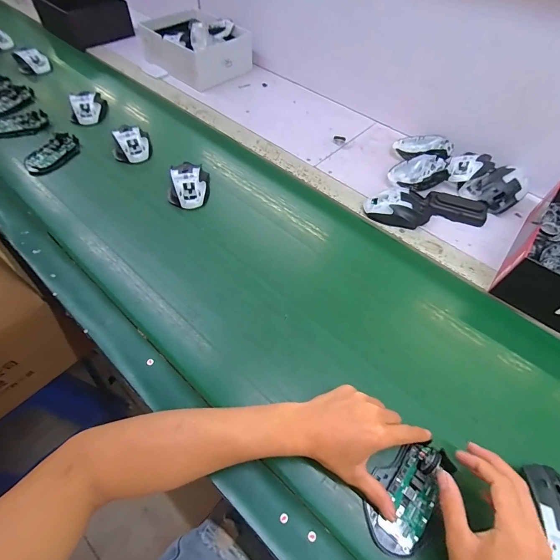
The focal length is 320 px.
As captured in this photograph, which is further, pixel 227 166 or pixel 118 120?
pixel 118 120

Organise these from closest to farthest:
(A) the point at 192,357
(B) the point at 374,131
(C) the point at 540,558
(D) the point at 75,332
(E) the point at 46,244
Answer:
1. (C) the point at 540,558
2. (A) the point at 192,357
3. (E) the point at 46,244
4. (D) the point at 75,332
5. (B) the point at 374,131

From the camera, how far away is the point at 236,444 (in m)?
0.319

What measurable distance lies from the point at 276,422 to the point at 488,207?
54.4 centimetres

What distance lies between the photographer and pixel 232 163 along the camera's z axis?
2.165 ft

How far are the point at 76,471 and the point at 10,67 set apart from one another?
3.738 ft

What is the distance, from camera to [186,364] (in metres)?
0.426

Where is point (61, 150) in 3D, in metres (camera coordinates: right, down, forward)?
(-0.437, -0.259, 0.643)

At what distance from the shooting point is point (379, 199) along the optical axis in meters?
0.582

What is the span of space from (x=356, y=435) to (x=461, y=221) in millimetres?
452

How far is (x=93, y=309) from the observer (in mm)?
457

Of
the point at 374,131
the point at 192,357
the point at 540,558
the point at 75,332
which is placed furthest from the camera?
the point at 374,131

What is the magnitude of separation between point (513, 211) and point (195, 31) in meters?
0.829

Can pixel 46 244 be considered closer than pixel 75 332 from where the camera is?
Yes

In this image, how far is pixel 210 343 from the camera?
43.7 centimetres

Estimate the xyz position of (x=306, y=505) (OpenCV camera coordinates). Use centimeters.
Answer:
(2.8, 24.1, 34.3)

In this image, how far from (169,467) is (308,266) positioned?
332 millimetres

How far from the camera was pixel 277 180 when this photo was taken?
0.641m

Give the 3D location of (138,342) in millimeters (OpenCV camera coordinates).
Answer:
(-193, 85, 437)

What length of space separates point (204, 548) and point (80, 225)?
0.536m

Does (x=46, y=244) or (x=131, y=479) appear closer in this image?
(x=131, y=479)

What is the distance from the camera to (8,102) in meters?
0.738

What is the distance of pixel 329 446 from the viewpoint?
1.074ft
